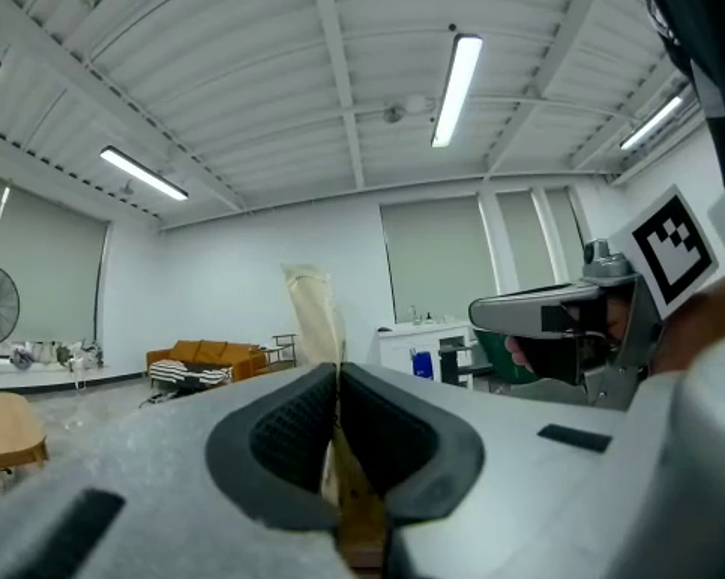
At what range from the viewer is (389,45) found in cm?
116.0

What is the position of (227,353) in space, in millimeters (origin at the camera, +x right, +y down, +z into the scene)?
(-1943, 995, 2970)

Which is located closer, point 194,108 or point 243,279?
point 194,108

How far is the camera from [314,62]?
4.009 ft

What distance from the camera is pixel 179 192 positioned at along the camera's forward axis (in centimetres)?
207.6

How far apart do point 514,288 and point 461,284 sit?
2.749 ft

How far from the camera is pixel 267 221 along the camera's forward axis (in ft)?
11.103

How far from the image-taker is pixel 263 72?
1211 mm

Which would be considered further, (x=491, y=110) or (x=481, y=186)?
(x=481, y=186)

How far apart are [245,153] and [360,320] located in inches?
105.31

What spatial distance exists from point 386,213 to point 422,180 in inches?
29.18

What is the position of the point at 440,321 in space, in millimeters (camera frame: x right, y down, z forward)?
(1084, 461, 3136)

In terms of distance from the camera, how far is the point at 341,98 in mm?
1482

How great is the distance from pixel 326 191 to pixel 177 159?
6.762 feet

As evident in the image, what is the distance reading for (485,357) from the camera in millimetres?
2905

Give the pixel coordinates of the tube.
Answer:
(312, 321)

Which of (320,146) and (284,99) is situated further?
(320,146)

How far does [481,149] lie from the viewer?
2.668m
